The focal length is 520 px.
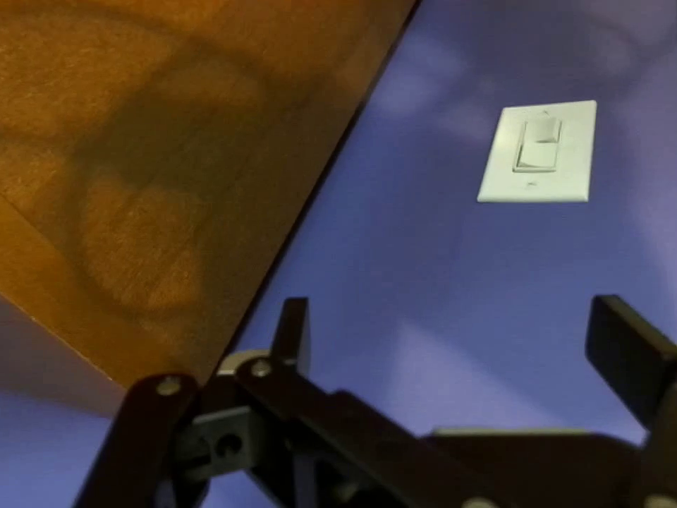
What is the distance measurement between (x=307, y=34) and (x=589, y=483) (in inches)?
17.22

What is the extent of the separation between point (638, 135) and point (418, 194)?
179 mm

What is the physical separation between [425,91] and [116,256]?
38.7 cm

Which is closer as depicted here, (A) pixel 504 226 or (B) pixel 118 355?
(B) pixel 118 355

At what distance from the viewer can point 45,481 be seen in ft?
1.17

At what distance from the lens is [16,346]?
0.30 m

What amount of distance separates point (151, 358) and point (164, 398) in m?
0.23

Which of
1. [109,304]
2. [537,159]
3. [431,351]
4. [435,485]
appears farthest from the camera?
[537,159]

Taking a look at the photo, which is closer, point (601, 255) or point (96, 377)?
point (96, 377)

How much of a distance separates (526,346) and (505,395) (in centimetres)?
3.6

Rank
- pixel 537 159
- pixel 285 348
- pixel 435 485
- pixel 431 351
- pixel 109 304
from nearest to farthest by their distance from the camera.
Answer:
pixel 435 485
pixel 285 348
pixel 109 304
pixel 431 351
pixel 537 159

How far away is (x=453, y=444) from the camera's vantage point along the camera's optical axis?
0.302 feet

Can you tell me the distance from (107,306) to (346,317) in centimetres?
16.2

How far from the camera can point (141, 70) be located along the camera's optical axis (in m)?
0.29

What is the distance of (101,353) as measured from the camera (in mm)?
281

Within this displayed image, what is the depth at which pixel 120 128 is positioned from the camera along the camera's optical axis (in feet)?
0.94

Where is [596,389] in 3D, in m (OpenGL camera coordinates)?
(0.144, -0.075, -0.286)

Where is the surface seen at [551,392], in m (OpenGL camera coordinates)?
(0.122, -0.079, -0.293)

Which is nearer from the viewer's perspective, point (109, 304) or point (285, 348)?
point (285, 348)

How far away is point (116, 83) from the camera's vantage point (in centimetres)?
28.1

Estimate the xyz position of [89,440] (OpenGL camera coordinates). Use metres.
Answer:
(-0.175, -0.131, -0.367)

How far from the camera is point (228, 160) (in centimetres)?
36.5

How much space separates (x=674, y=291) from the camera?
311 millimetres
